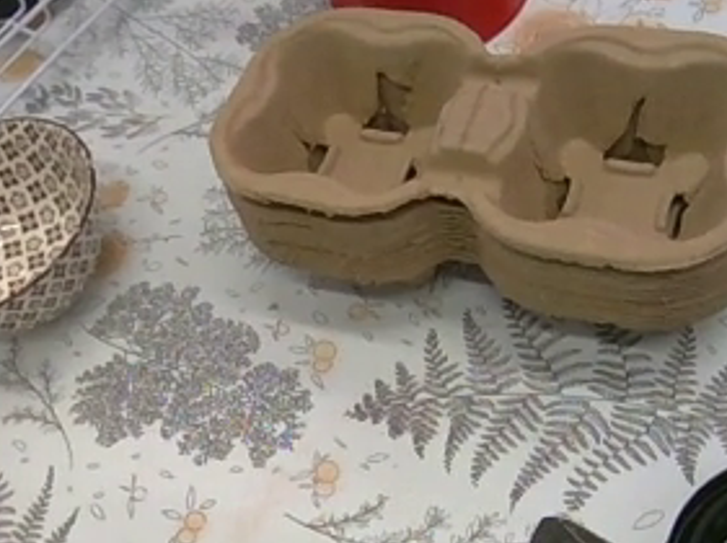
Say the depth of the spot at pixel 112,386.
Its depth is about 47.5 centimeters.

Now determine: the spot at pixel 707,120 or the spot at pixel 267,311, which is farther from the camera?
I'd go with the spot at pixel 267,311.

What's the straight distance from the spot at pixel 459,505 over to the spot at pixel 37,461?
About 20.0 centimeters.

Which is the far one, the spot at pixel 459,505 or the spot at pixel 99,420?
The farther one is the spot at pixel 99,420.

